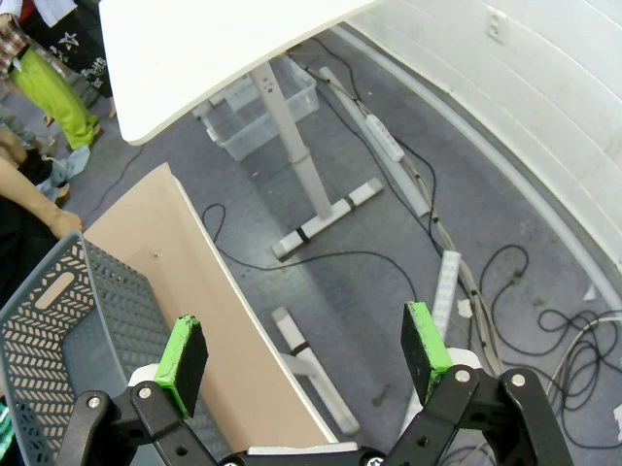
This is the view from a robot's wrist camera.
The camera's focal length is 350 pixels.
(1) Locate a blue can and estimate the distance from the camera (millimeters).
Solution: I can't spot any blue can.
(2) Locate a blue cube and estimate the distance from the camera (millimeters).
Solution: I don't see any blue cube in this image.
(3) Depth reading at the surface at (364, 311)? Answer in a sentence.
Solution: The surface at (364, 311) sits about 1244 millimetres away.
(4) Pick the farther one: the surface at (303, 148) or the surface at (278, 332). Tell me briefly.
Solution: the surface at (278, 332)
